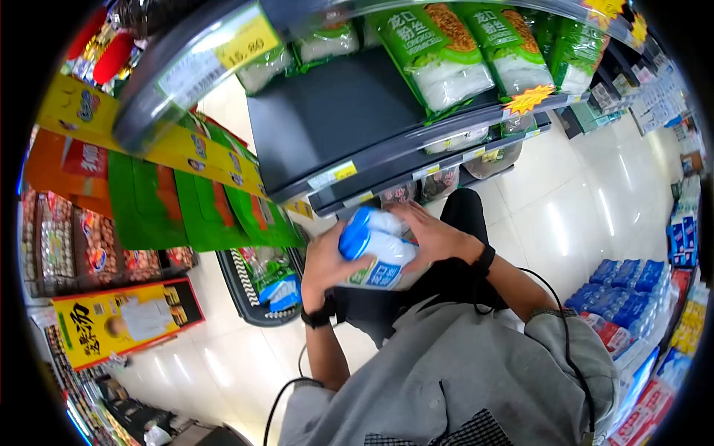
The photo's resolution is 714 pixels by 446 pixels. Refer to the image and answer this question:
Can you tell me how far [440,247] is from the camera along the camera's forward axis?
1.320 feet

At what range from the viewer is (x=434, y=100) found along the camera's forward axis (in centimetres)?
31.2

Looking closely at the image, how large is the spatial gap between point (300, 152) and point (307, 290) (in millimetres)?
240

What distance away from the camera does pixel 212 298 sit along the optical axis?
49.83 inches

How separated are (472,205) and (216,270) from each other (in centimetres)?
152.3

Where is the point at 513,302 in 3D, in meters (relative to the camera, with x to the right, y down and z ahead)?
(0.269, 0.132, 0.345)

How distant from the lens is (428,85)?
0.30m

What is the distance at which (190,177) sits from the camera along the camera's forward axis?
0.605ft

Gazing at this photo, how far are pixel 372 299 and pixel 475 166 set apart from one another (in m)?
0.69

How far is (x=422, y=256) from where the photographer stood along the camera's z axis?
0.43 m

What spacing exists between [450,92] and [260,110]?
0.38 meters

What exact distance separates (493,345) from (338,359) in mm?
293

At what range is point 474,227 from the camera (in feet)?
2.23

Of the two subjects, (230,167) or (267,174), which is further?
(267,174)

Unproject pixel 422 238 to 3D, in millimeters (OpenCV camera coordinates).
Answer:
(101, 14, 415)

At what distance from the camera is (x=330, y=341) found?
394mm

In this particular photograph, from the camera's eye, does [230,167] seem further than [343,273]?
No

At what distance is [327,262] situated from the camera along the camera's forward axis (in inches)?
14.41

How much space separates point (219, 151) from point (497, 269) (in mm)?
493

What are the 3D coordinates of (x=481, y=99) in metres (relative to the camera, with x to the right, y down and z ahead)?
(0.206, -0.239, 0.329)
